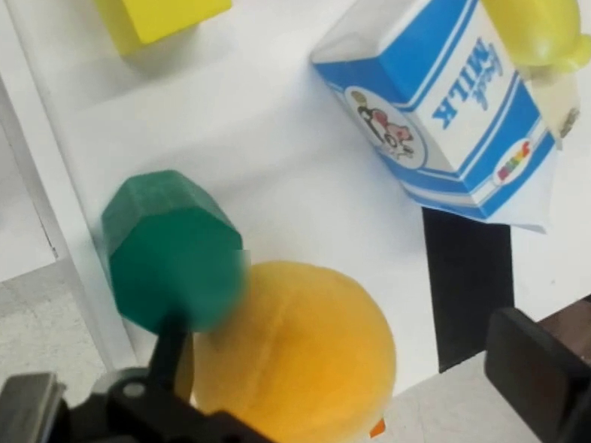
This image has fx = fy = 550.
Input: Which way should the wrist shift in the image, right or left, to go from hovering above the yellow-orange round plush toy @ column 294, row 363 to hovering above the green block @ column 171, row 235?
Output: Left
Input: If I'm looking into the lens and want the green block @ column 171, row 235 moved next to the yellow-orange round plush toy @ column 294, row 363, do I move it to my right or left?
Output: Left
